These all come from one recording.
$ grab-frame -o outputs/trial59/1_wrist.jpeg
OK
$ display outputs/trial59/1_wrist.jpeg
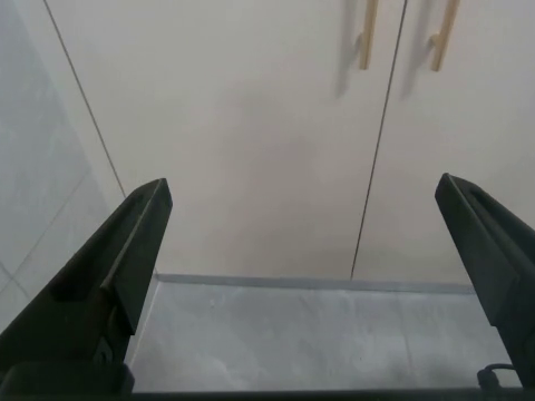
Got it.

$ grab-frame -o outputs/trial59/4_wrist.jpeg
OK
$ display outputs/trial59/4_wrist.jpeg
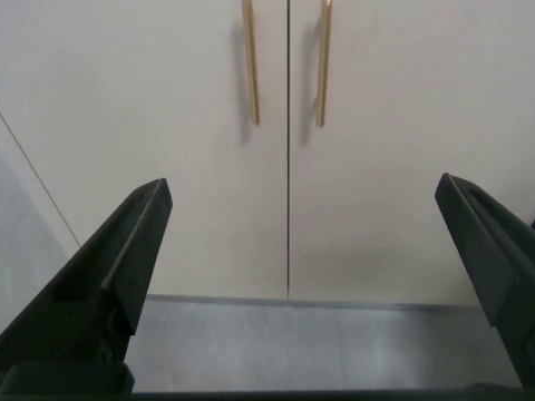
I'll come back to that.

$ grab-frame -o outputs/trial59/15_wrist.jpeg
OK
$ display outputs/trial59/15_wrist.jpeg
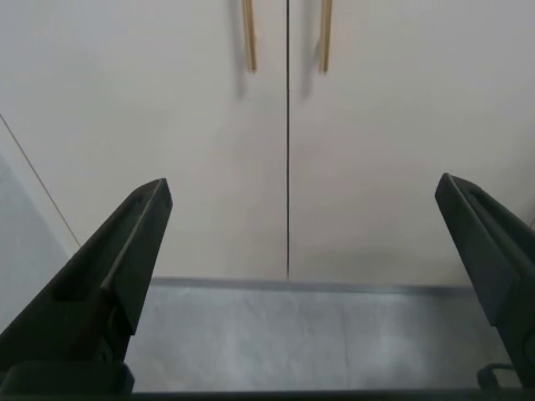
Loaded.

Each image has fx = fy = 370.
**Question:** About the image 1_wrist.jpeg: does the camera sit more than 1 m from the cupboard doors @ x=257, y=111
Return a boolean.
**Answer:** false

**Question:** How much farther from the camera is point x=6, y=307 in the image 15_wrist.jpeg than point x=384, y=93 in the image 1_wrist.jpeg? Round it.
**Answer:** 0.10 m

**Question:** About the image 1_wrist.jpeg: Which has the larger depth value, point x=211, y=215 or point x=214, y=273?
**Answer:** point x=214, y=273

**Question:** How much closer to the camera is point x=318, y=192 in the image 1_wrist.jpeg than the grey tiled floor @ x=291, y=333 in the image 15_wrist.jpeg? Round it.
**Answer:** 0.18 m

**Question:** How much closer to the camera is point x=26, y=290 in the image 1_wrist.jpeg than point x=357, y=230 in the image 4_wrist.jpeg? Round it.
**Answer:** 0.18 m

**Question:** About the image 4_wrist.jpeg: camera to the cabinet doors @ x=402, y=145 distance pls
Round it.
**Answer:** 0.49 m

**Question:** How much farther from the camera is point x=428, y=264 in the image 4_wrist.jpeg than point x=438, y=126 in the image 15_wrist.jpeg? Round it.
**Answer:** 0.19 m

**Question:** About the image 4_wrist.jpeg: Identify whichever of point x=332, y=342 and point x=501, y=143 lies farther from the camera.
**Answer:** point x=332, y=342

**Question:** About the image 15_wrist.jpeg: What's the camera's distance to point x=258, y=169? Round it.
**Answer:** 0.54 m

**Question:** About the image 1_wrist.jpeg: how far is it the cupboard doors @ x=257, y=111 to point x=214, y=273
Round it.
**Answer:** 0.36 m

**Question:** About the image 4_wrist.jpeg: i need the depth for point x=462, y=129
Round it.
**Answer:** 0.47 m

